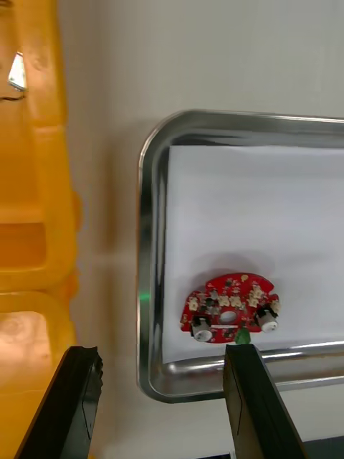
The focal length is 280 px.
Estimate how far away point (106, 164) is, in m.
0.214
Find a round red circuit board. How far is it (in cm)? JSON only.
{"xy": [222, 308], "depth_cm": 25.9}
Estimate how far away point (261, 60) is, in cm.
20.4
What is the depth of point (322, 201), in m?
0.249
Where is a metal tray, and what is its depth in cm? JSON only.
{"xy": [306, 366], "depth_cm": 29.2}
